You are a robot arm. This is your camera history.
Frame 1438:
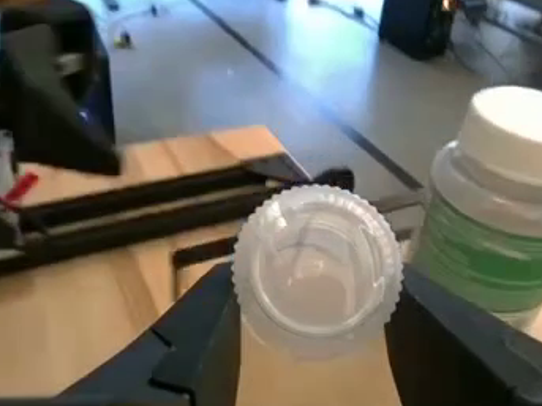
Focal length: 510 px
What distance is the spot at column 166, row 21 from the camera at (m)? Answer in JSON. {"estimate_m": 3.640}
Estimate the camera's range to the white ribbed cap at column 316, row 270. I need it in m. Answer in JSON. {"estimate_m": 0.087}
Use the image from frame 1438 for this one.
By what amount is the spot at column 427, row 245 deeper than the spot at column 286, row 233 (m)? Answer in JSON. {"estimate_m": 0.126}
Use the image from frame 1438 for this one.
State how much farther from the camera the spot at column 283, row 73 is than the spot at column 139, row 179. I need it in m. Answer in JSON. {"estimate_m": 2.407}
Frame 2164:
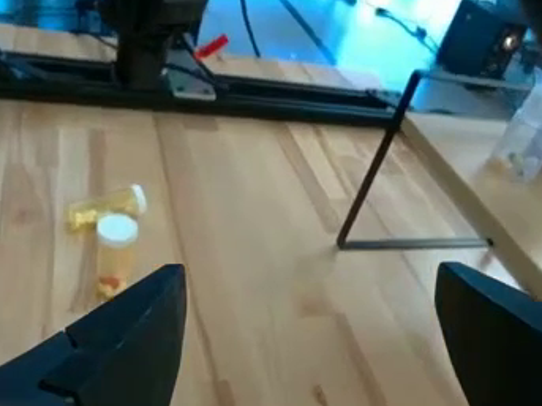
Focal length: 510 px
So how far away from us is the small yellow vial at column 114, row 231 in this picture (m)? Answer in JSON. {"estimate_m": 0.344}
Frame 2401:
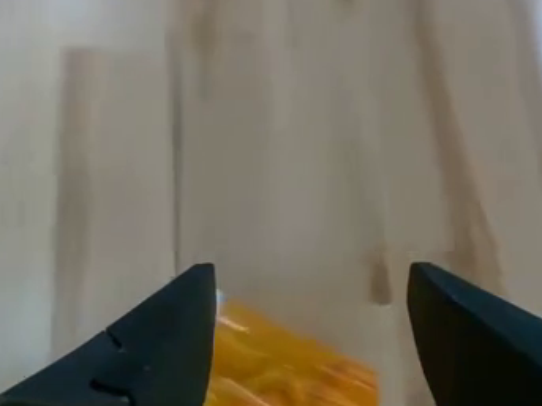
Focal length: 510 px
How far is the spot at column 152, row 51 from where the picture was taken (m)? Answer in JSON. {"estimate_m": 0.219}
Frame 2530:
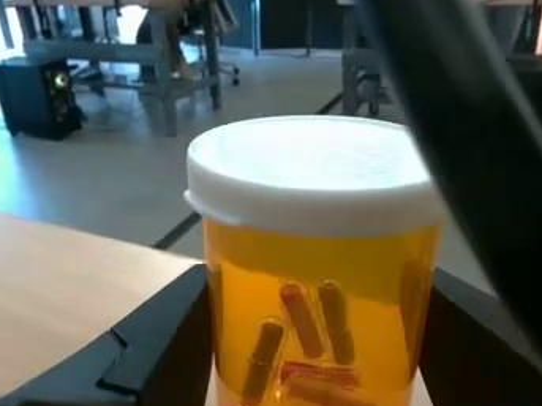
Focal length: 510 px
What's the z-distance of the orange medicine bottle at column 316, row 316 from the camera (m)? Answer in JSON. {"estimate_m": 0.077}
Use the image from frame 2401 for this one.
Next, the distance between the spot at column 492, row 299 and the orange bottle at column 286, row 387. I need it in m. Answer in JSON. {"estimate_m": 0.108}
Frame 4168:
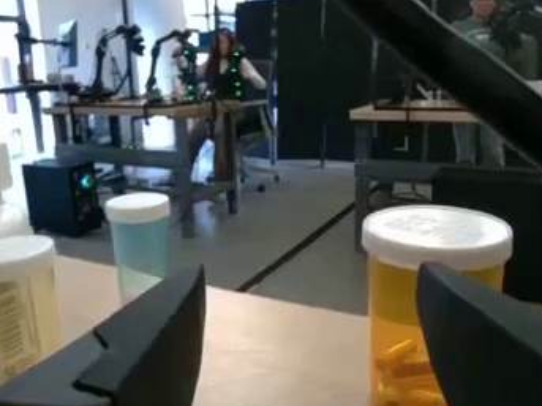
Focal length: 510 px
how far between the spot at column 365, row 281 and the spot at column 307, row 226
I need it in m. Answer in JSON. {"estimate_m": 0.890}
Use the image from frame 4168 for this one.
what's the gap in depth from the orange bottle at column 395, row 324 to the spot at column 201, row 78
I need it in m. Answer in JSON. {"estimate_m": 3.431}
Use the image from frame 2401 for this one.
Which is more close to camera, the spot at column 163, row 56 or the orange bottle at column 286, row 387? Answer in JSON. {"estimate": "orange bottle at column 286, row 387"}
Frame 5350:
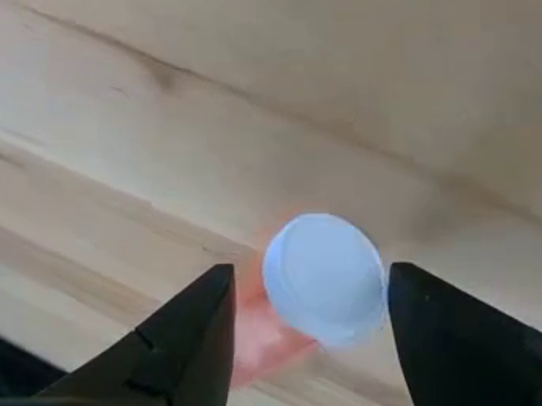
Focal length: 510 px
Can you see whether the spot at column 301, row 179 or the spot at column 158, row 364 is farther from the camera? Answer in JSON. {"estimate": "spot at column 301, row 179"}
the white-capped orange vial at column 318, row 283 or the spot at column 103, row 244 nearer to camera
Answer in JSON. {"estimate": "white-capped orange vial at column 318, row 283"}
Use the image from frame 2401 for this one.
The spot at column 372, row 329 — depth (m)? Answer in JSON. {"estimate_m": 0.208}
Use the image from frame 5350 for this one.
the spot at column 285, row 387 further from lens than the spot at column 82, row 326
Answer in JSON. {"estimate": false}
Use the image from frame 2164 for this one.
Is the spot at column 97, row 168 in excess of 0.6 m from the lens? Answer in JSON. {"estimate": false}
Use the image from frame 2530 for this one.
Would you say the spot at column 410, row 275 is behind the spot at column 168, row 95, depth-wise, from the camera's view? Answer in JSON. {"estimate": false}
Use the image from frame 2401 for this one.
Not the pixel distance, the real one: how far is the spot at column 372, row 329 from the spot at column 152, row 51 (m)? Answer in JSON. {"estimate_m": 0.148}
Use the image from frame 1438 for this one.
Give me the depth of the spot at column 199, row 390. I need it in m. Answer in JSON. {"estimate_m": 0.061}
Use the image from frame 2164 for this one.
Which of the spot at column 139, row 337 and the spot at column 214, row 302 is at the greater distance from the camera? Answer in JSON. {"estimate": "spot at column 214, row 302"}
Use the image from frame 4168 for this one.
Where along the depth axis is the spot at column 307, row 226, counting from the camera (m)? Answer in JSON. {"estimate_m": 3.431}
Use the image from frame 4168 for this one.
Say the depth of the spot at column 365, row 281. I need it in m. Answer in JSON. {"estimate_m": 2.610}
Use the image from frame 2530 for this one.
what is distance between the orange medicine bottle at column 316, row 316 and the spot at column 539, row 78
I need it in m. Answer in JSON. {"estimate_m": 2.362}
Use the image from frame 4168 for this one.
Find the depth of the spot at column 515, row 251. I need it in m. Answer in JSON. {"estimate_m": 2.296}
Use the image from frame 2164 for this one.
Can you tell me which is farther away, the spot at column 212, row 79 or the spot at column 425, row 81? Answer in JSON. {"estimate": "spot at column 212, row 79"}
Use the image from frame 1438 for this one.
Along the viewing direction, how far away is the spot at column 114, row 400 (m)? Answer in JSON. {"estimate_m": 0.037}
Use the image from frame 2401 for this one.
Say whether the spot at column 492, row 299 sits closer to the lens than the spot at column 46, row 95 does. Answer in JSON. {"estimate": true}
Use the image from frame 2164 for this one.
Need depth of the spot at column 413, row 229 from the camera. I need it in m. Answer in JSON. {"estimate_m": 0.537}
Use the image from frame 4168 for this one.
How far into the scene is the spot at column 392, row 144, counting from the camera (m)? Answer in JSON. {"estimate_m": 2.975}
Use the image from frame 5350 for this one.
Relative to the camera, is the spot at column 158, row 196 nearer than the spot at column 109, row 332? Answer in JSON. {"estimate": true}
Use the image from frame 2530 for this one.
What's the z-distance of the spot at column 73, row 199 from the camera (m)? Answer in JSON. {"estimate_m": 2.515}
